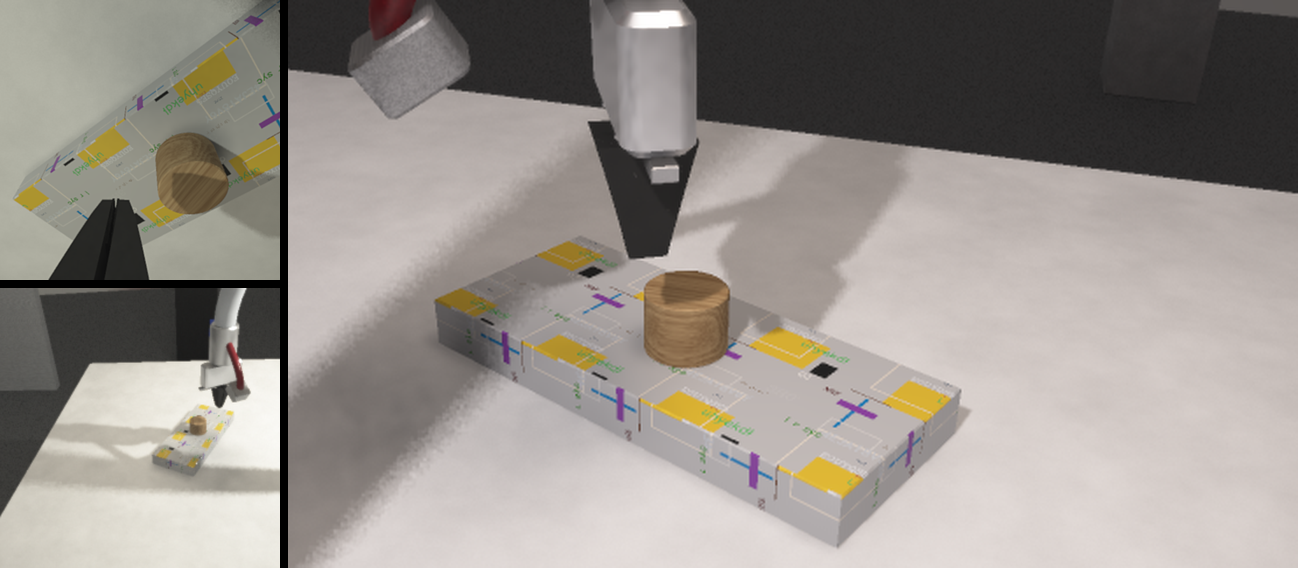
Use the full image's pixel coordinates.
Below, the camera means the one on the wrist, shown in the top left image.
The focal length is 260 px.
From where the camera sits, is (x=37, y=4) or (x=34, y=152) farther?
(x=34, y=152)

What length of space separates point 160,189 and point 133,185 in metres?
0.042

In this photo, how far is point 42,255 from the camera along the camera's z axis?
26.2cm

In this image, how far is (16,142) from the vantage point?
0.192 m

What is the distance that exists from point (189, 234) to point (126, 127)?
0.143m

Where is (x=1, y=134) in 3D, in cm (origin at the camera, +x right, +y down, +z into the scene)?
(-9.8, -0.4, 18.8)

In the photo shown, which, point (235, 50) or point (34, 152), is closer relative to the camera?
point (235, 50)

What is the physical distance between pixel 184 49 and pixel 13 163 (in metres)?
0.150

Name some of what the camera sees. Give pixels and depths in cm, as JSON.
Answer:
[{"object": "cylinder", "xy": [190, 174], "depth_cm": 13.5}, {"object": "box", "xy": [215, 97], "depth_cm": 14.4}]

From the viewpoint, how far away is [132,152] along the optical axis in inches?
6.47

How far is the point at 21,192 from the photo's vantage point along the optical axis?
0.602 ft

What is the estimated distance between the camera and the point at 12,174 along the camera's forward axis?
0.207m

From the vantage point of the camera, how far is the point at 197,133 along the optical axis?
157 millimetres

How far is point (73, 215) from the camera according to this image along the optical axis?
0.638 feet

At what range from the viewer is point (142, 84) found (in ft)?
0.550

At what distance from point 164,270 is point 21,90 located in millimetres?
224

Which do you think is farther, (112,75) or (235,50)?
(112,75)

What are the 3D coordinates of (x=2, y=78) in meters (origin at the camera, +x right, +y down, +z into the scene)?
(-0.086, -0.039, 0.166)
